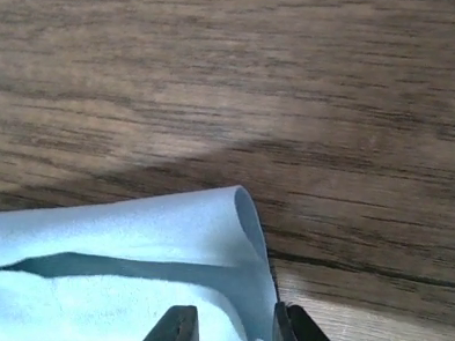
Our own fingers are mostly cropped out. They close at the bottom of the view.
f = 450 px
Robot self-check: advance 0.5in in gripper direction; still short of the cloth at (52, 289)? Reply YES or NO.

YES

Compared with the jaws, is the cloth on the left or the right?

left

